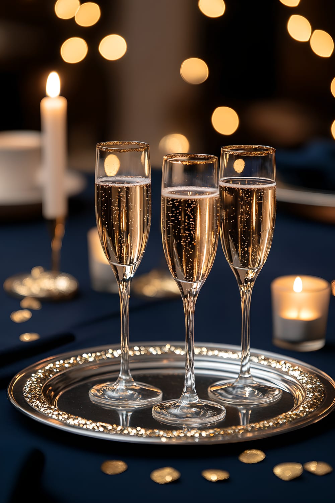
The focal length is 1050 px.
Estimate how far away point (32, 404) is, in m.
0.857
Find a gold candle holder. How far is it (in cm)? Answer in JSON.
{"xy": [46, 278], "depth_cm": 116.1}
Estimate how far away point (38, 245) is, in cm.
132.1
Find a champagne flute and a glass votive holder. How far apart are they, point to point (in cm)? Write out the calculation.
Champagne flute: at (190, 264), depth ≈ 85.6 cm
Glass votive holder: at (299, 312), depth ≈ 100.5 cm
Offset in the image plane ≈ 11.8 cm
Depth offset = 100.5 - 85.6 = 14.9 cm
Total distance = √(offset in the image plane² + depth offset²) = √(11.8² + 14.9²) = 19.0 cm
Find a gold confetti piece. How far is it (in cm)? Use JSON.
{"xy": [164, 474], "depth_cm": 77.2}
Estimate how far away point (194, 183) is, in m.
0.838
